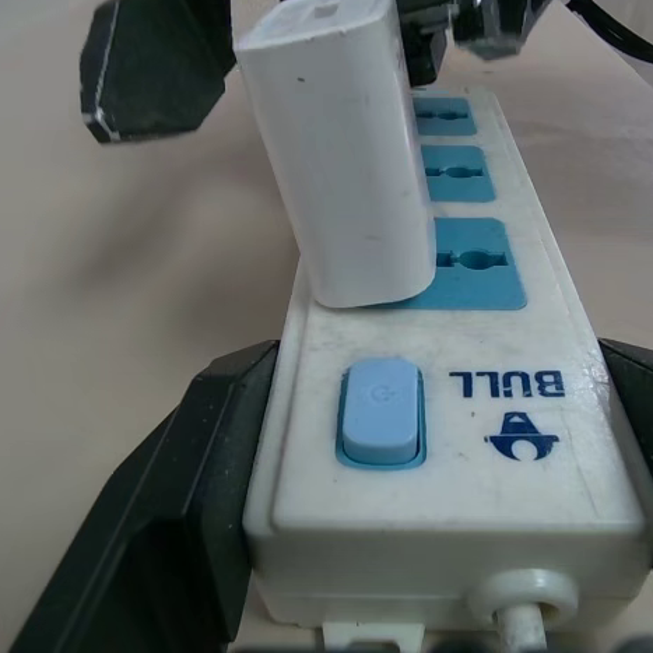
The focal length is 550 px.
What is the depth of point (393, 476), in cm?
7.6
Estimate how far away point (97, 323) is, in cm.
15.3
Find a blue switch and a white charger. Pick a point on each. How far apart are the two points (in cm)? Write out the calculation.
Blue switch: pixel (379, 414), depth ≈ 8.0 cm
White charger: pixel (341, 150), depth ≈ 8.2 cm
Offset across the image ≈ 3.9 cm
Depth offset = 8.2 - 8.0 = 0.2 cm
Total distance = √(offset across the image² + depth offset²) = √(3.9² + 0.2²) = 3.9 cm
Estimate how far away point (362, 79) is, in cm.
7.7
